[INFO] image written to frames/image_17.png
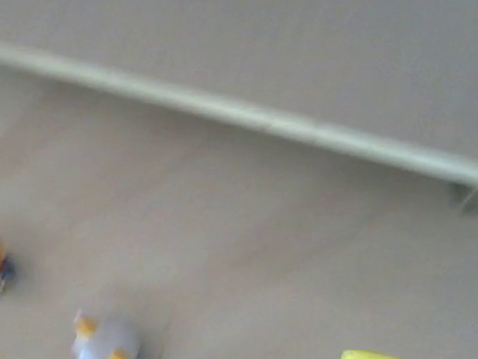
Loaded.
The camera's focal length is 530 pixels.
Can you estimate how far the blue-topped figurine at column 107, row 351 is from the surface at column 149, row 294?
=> About 4.6 centimetres.
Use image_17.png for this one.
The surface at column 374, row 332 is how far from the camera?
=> About 26.2 centimetres.
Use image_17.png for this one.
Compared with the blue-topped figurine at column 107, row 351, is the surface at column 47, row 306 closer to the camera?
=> Nope.
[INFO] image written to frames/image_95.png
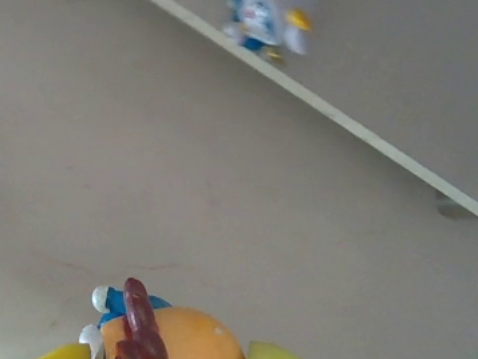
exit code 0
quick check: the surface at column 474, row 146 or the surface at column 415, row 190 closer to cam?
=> The surface at column 474, row 146.
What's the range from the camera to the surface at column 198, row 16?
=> About 24.4 centimetres.
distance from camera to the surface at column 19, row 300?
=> About 28.2 centimetres.
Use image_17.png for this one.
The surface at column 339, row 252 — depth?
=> About 27.8 centimetres.
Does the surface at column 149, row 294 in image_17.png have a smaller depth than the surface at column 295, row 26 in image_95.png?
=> Nope.
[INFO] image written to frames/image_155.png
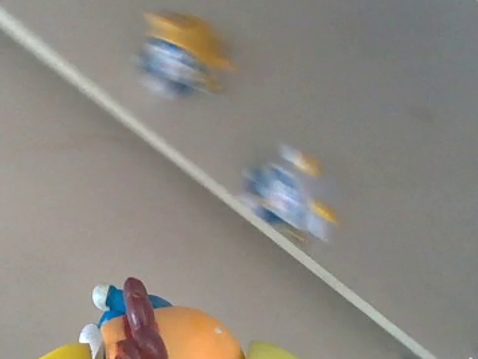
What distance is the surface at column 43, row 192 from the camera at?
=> About 29.2 centimetres.
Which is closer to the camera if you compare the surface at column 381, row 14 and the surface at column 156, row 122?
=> The surface at column 156, row 122.
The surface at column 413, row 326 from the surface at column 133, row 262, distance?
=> About 15.6 centimetres.
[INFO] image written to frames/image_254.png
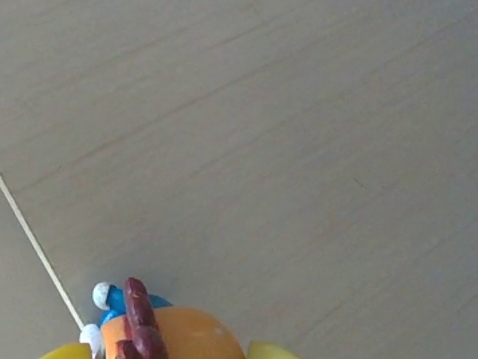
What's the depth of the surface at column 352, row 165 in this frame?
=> About 15.1 centimetres.
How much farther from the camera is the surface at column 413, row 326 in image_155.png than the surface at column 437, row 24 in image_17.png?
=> 4.0 centimetres.
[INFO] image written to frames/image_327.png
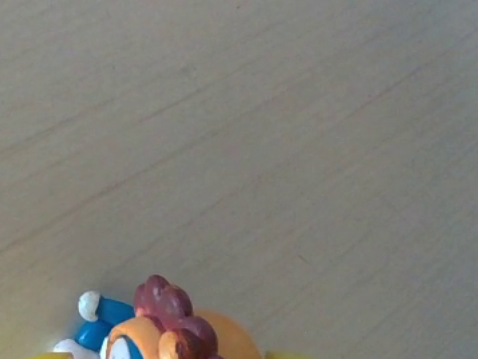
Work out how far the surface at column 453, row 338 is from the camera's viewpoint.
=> About 16.8 centimetres.
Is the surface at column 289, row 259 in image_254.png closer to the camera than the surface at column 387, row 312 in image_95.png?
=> Yep.
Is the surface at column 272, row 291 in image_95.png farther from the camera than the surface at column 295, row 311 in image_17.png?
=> Yep.
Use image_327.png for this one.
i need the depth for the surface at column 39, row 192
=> About 10.2 centimetres.
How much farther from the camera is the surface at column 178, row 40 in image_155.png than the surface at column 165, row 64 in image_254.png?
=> 10.2 centimetres.
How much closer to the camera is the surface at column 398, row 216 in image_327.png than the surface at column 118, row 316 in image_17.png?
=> 11.5 centimetres.
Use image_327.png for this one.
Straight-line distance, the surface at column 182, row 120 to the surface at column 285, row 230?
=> About 3.9 centimetres.
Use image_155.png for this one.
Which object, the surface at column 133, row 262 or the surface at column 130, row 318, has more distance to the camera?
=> The surface at column 133, row 262.
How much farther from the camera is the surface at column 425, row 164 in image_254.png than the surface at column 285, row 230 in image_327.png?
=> 2.8 centimetres.
